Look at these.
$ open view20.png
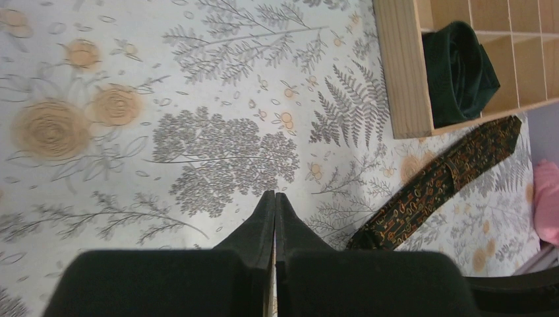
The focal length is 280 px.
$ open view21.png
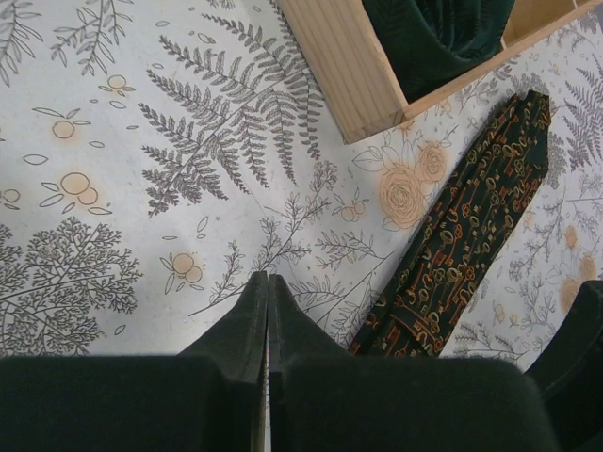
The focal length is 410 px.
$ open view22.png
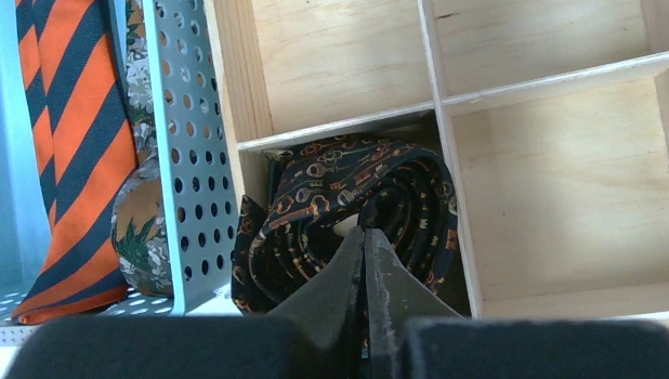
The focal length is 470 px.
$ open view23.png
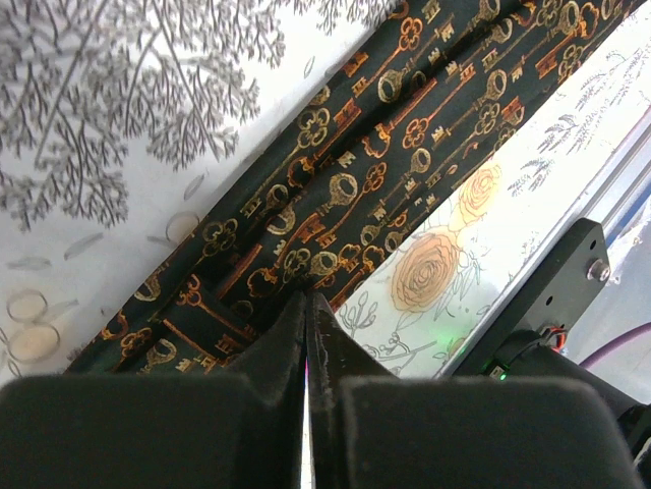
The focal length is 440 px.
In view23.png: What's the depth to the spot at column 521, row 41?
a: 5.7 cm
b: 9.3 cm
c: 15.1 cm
c
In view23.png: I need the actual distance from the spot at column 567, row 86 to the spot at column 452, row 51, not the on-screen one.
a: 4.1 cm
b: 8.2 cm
b
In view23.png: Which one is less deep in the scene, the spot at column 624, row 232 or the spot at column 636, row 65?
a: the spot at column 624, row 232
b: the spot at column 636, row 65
b
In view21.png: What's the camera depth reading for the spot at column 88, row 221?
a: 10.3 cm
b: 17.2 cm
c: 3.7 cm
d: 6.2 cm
b
